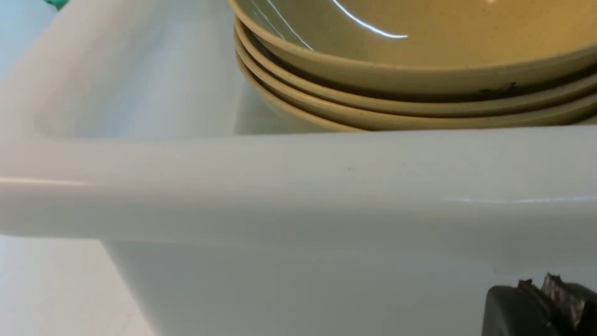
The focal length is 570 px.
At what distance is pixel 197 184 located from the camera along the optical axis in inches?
5.27

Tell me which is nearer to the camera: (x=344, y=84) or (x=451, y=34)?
(x=344, y=84)

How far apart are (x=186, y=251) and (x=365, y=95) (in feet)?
0.36

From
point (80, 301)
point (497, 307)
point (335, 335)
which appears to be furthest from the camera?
point (80, 301)

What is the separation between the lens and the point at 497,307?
108 millimetres

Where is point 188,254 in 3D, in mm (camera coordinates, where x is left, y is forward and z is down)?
(34, 176, 27)

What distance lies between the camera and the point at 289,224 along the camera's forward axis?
0.13 meters

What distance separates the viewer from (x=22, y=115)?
0.527 ft

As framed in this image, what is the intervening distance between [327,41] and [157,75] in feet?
0.45

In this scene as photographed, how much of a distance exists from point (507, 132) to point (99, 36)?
0.14m

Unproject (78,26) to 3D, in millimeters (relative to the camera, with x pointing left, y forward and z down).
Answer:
(78, 208, -50)

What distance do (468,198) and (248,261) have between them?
0.08 m

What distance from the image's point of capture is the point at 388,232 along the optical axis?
0.422 feet

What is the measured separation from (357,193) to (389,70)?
0.11 m

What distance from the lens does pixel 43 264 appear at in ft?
1.08

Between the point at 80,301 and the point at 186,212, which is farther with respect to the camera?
the point at 80,301

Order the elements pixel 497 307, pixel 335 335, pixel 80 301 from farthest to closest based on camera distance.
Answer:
pixel 80 301
pixel 335 335
pixel 497 307

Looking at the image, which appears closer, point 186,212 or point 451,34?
point 186,212

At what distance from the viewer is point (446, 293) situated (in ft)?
0.59

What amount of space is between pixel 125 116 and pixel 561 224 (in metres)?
0.15

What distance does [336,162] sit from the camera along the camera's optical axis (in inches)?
5.32

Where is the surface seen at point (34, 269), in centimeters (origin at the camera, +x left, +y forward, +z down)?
(14.8, 32.6, 5.7)

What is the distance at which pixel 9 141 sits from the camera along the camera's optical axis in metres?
0.15
